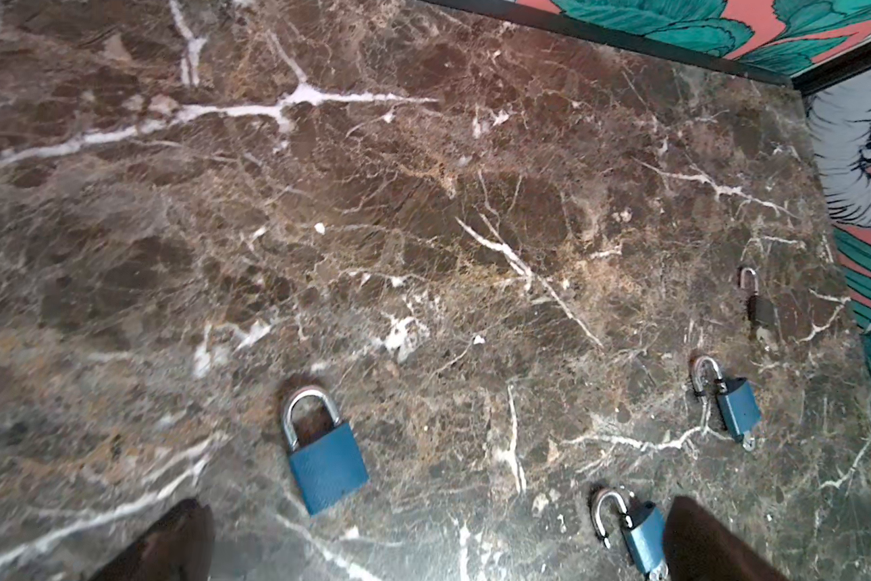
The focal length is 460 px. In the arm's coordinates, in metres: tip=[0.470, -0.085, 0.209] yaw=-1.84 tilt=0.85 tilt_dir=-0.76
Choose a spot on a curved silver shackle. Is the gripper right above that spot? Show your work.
Curved silver shackle: pixel (308, 390)
Spot straight below the gripper: (270, 442)
Gap right in the picture ≈ 0.018 m
Gap up in the picture ≈ 0.027 m
Picture right, in the arm's axes = (cos(yaw), sin(yaw)) = (cos(-1.84), sin(-1.84)) = (-0.266, -0.964)
Picture up, in the arm's axes = (-sin(yaw), cos(yaw)) = (0.964, -0.266)
Move = gap right × picture right + gap up × picture up = 0.018 × (-0.266, -0.964) + 0.027 × (0.964, -0.266) = (0.021, -0.025) m
Goal = tip + move = (0.470, -0.085) + (0.021, -0.025) = (0.491, -0.110) m
Length of the move = √(0.021² + (-0.025)²) = 0.033 m
Lined up (within 0.02 m)? 0.033 ≥ 0.02, so no
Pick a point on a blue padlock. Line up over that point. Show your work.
Blue padlock: pixel (330, 472)
Spot straight below the gripper: (270, 442)
Gap right in the picture ≈ 0.032 m
Gap up in the picture ≈ -0.015 m
Picture right, in the arm's axes = (cos(yaw), sin(yaw)) = (cos(-1.84), sin(-1.84)) = (-0.266, -0.964)
Picture up, in the arm's axes = (-sin(yaw), cos(yaw)) = (0.964, -0.266)
Move = gap right × picture right + gap up × picture up = 0.032 × (-0.266, -0.964) + (-0.015) × (0.964, -0.266) = (-0.023, -0.027) m
Goal = tip + move = (0.470, -0.085) + (-0.023, -0.027) = (0.447, -0.112) m
Length of the move = √((-0.023)² + (-0.027)²) = 0.035 m
Lined up to begin with (within 0.02 m)? 0.035 ≥ 0.02, so no
